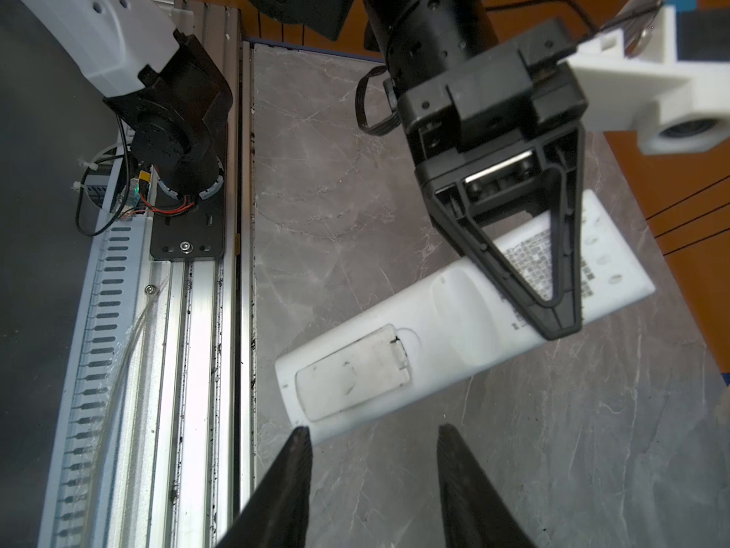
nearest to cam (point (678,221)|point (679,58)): point (679,58)
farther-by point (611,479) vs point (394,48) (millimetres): 212
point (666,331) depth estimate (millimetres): 476
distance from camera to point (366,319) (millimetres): 158
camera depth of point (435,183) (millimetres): 128
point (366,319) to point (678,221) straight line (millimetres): 699
